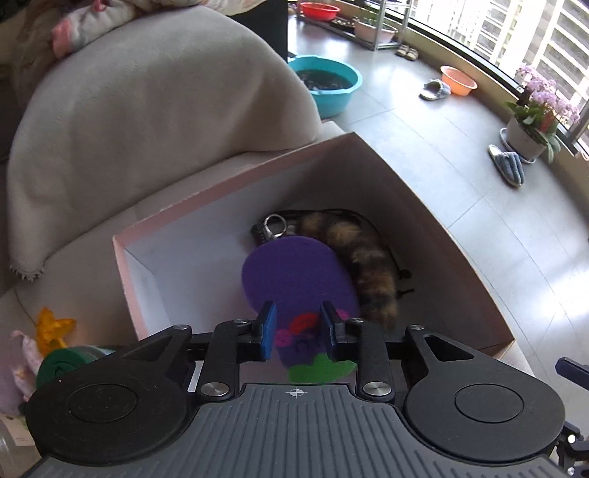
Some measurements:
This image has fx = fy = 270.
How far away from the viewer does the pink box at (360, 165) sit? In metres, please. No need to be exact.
0.21 metres
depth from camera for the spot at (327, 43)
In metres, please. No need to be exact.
1.56 metres
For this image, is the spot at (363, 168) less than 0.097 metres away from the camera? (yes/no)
No
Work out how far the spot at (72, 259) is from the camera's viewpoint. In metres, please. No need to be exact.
0.21 metres
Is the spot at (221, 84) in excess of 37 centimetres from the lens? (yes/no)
No
